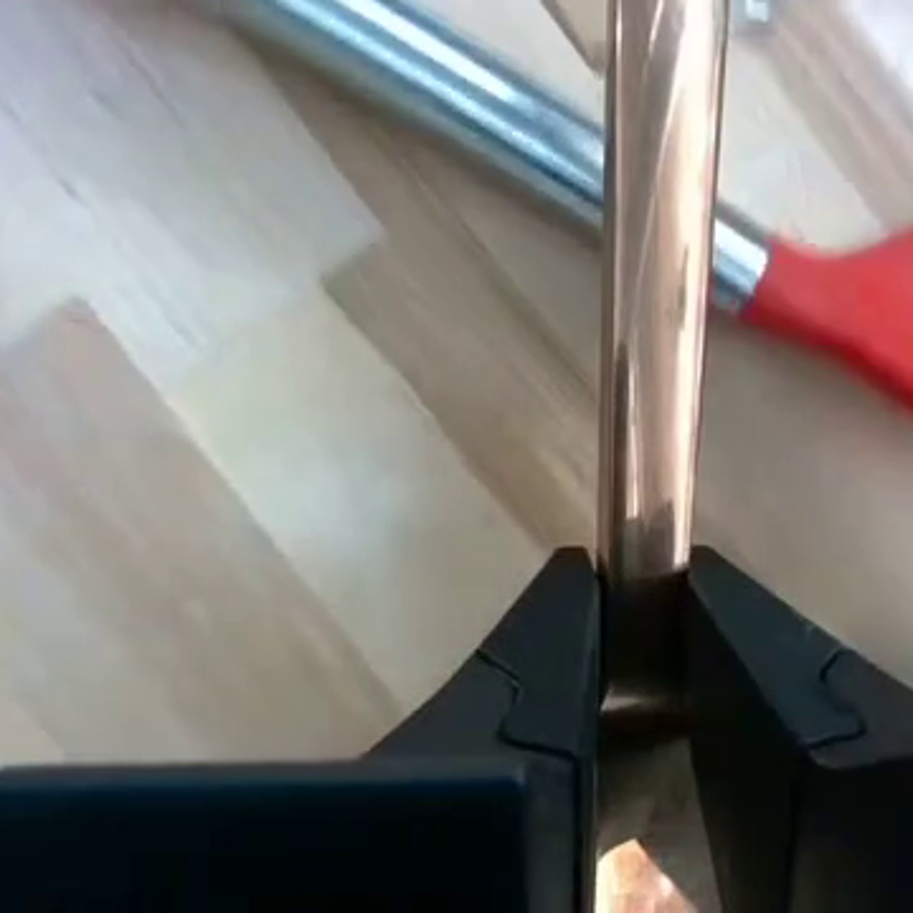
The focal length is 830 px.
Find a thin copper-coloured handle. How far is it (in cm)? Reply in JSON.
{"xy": [655, 280], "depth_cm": 9.2}
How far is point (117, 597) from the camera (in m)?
0.125
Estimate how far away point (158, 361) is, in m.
0.128
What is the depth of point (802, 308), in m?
0.125
